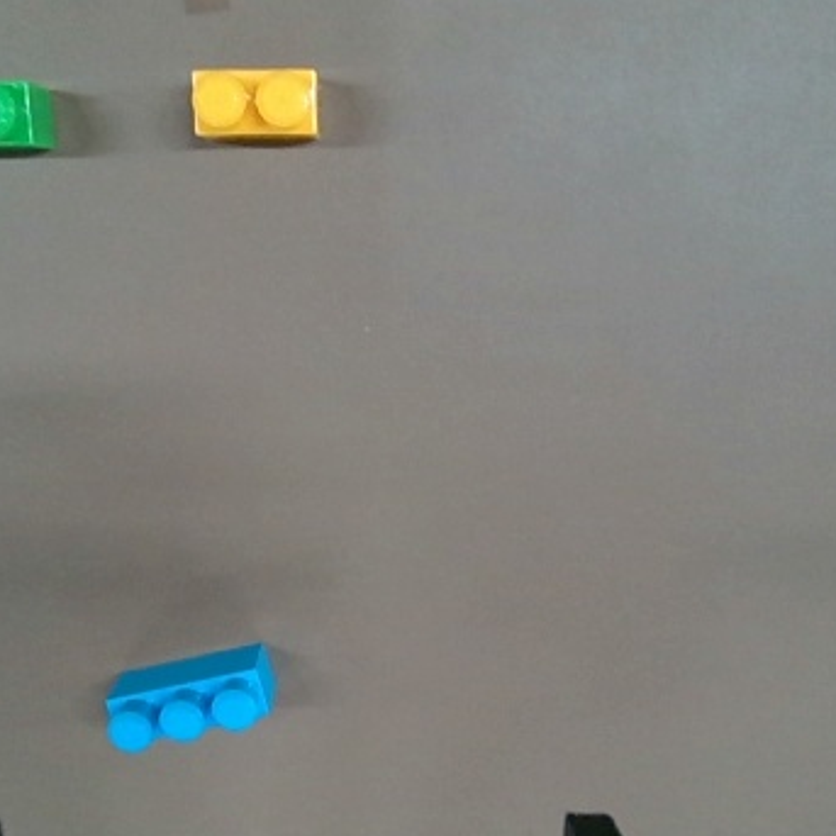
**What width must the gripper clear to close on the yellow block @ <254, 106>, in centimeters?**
3.4

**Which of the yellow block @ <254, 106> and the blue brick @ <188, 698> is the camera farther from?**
blue brick

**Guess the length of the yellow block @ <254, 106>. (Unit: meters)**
0.063

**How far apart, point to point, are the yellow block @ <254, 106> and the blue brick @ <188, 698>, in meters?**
0.339

